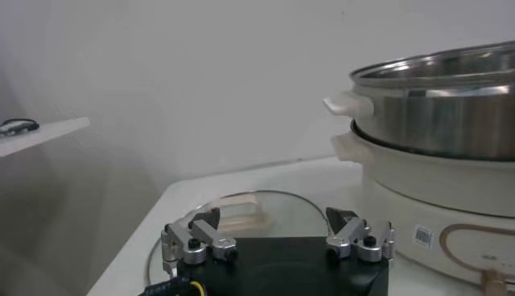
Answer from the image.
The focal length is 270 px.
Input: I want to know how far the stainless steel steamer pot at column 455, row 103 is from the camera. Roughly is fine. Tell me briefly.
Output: It's 22 centimetres away.
